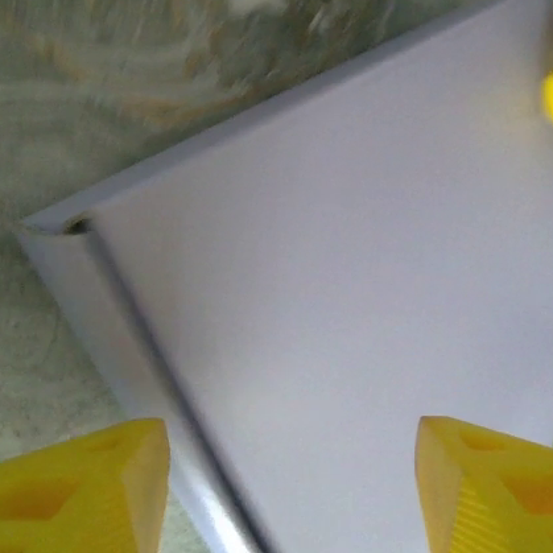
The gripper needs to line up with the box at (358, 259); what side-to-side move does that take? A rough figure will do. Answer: Right: 2 cm
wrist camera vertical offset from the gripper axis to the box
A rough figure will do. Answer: Up: 1 cm
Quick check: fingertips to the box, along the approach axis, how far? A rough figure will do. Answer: 5 cm
